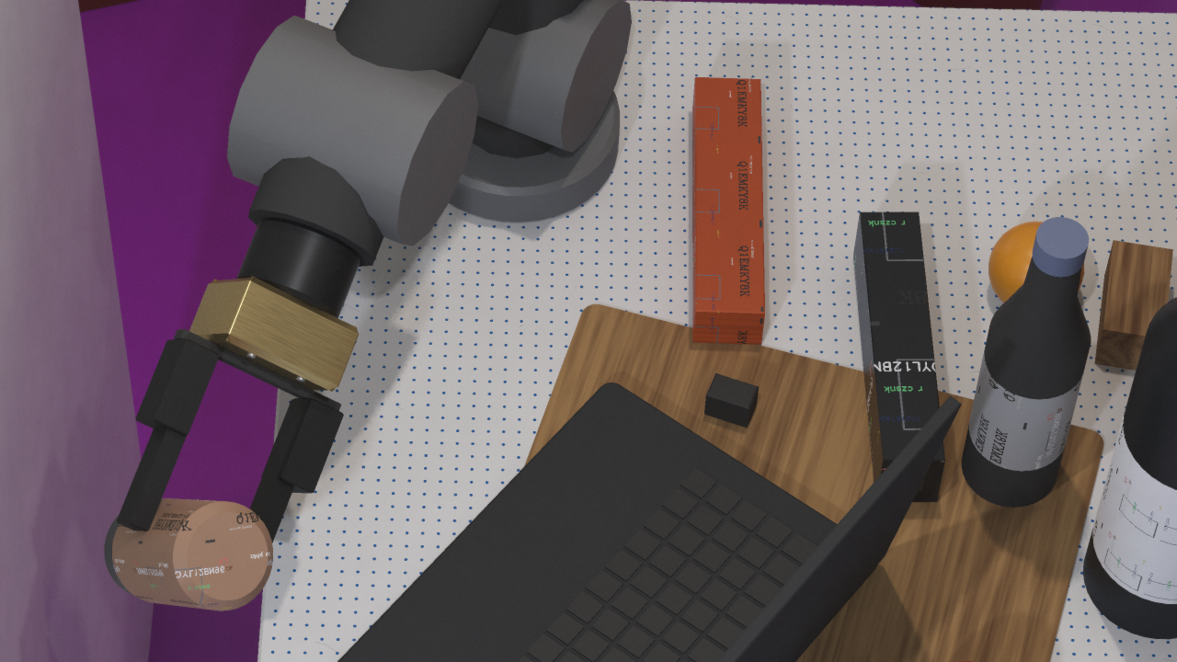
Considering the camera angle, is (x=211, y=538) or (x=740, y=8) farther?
(x=740, y=8)

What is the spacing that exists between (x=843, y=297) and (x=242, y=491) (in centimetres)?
95.5

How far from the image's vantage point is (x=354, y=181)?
6.376 feet

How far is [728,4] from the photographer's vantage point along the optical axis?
7.603 ft

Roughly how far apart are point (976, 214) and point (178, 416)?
584 mm

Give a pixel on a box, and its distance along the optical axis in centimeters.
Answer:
[727, 211], 216.2 centimeters

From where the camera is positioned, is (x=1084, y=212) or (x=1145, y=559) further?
(x=1084, y=212)

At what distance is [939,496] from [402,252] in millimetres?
384

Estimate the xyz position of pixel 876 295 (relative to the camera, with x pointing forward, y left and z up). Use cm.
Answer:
(211.0, -18.0, 2.2)

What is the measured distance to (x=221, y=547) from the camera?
1.880 m

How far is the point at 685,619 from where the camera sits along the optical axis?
2.005 metres

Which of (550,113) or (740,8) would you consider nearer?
(550,113)

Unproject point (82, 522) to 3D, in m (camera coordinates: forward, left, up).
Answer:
(2.421, 0.364, -0.138)

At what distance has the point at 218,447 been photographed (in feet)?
9.881

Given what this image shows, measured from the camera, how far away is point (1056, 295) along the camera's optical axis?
6.317 ft

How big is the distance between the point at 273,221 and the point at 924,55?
549 millimetres

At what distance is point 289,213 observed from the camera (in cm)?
194.0

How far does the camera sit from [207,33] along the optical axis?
3.302 metres
